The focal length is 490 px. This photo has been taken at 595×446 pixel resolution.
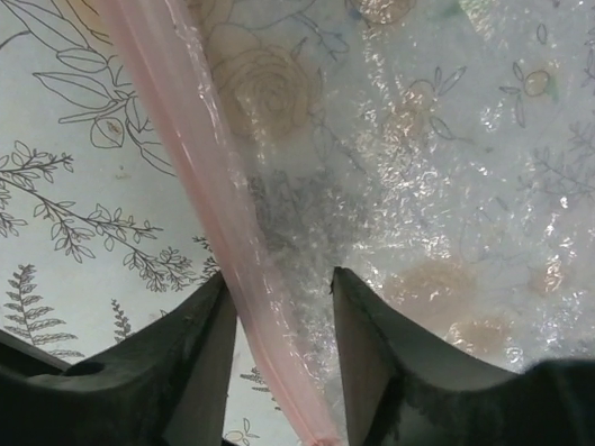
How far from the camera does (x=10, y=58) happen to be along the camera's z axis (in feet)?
0.362

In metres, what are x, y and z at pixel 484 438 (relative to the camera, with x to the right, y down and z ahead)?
(0.017, 0.020, 0.045)

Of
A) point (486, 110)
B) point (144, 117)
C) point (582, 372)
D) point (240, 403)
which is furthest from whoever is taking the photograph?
point (240, 403)

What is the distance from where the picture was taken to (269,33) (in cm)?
11.9

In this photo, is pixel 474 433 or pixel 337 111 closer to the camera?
pixel 474 433

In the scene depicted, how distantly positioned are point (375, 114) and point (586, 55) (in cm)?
6.5

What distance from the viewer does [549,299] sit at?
205 millimetres

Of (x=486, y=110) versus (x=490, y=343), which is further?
(x=490, y=343)

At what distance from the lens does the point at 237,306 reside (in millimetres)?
153

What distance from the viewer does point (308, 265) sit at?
16.6cm

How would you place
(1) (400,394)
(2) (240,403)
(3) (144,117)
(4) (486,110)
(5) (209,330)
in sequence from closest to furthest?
(1) (400,394) < (5) (209,330) < (3) (144,117) < (4) (486,110) < (2) (240,403)

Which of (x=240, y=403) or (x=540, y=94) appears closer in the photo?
(x=540, y=94)

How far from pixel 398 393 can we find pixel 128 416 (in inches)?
1.34

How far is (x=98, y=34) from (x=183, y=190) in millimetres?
47

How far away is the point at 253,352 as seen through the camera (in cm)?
17.2

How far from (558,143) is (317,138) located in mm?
81

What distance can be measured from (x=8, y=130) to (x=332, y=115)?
0.084m

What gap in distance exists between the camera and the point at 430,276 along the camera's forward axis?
7.18 inches

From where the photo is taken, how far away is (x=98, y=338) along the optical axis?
16.6 cm

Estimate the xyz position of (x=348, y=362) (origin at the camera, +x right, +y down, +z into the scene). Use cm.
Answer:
(1.2, 3.3, 11.5)

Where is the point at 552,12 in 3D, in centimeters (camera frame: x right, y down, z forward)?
(6.9, -5.7, 13.2)

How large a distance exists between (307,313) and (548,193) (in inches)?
3.73

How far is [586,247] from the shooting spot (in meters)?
0.191
